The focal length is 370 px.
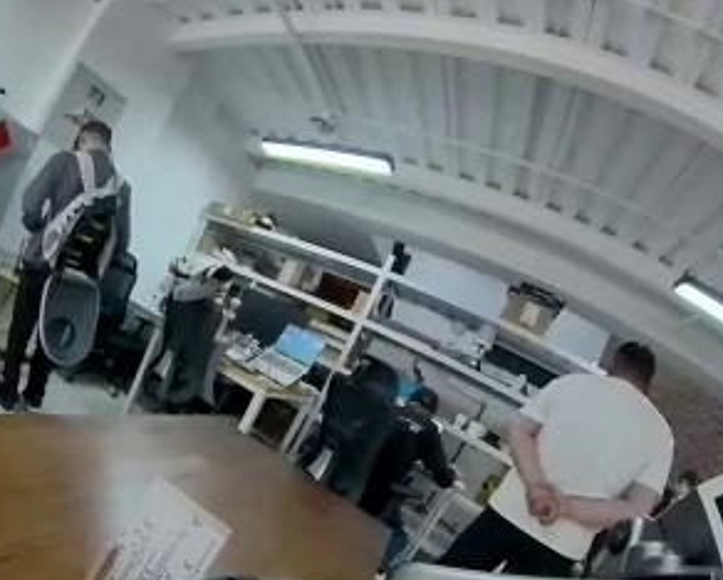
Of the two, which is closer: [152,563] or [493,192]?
[152,563]

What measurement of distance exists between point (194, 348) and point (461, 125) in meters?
2.41

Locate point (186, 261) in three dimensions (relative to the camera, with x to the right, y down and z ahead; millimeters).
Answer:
(-930, -188, 1922)

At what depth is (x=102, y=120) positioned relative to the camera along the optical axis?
2231 millimetres

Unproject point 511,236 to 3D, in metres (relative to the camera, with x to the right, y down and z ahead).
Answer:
(1.390, -0.514, 3.668)

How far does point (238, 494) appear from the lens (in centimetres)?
61.0

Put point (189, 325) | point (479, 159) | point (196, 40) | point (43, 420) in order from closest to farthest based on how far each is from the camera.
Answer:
point (43, 420), point (189, 325), point (196, 40), point (479, 159)

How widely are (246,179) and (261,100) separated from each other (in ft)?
3.75

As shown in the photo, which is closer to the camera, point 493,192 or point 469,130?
point 469,130

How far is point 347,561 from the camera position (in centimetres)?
57.1

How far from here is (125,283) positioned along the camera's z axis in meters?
2.86

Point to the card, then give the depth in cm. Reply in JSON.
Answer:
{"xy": [157, 549], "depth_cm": 23.9}

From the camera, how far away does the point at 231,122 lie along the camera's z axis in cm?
383.6

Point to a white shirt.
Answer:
[593, 467]

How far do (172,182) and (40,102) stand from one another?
1466mm

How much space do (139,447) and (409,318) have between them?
3.50 m

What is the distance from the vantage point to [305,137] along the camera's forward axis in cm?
385.8

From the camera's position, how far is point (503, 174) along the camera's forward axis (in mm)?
3162

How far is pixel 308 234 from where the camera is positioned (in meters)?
4.85
